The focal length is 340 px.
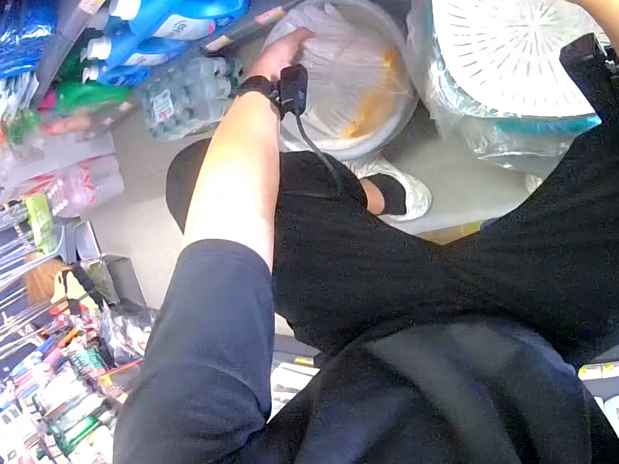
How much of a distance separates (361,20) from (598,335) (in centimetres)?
63.2

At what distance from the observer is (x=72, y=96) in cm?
93.3

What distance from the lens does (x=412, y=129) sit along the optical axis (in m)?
0.711

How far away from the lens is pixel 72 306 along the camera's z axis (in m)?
1.698

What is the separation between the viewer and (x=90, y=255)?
6.343 ft

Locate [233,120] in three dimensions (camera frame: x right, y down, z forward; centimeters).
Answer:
(-8.8, -12.3, 36.1)

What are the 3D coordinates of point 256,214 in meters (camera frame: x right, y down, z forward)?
(-0.050, -0.016, 0.318)

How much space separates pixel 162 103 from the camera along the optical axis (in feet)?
2.629

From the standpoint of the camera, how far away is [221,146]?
1.115 ft

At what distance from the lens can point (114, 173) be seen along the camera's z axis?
1492 mm

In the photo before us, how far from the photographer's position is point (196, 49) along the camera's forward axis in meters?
0.765

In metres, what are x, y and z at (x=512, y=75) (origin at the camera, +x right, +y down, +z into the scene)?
(0.265, -0.213, 0.359)

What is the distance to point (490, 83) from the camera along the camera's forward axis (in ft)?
1.201
